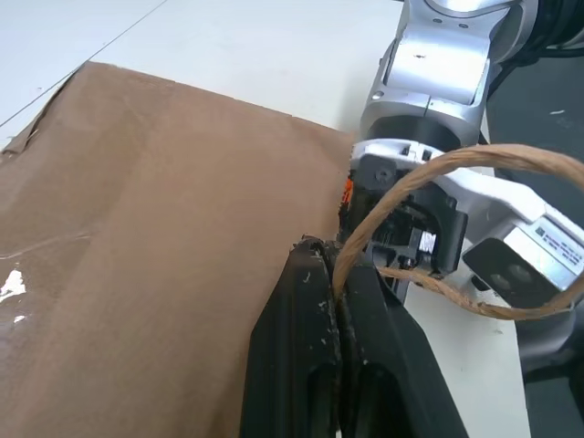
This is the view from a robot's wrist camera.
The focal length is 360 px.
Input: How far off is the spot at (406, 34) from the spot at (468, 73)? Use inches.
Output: Around 1.5 inches.
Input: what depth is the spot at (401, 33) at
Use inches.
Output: Around 7.5 inches.
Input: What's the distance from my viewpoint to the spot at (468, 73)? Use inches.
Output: Around 6.6 inches.
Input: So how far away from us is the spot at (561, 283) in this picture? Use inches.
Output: Around 5.0 inches.
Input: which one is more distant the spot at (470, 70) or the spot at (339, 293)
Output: The spot at (470, 70).
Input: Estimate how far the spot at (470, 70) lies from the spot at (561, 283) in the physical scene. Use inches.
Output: Around 4.0 inches.
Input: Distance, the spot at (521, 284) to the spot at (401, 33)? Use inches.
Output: Around 5.5 inches.
